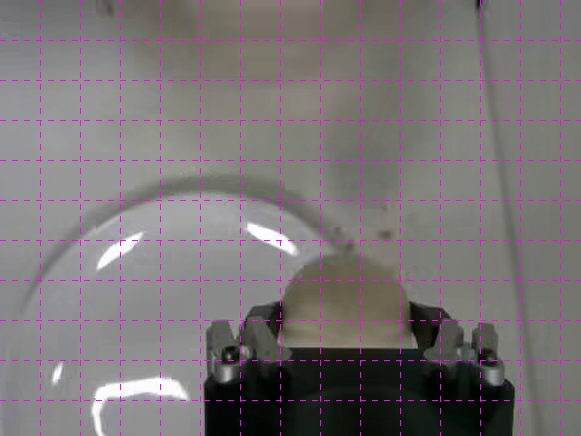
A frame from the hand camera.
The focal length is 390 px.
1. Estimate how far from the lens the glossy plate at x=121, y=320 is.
352 millimeters
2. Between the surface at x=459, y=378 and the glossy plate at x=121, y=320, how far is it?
300 millimeters
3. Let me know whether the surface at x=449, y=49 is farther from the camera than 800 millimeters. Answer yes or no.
no
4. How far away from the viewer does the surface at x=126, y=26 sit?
388 millimeters
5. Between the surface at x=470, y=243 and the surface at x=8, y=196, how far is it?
439 millimeters
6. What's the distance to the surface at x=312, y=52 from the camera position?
400 millimeters
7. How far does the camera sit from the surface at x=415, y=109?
403 millimeters
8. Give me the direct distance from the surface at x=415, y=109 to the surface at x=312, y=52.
123 millimeters
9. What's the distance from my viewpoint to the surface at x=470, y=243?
393 millimeters
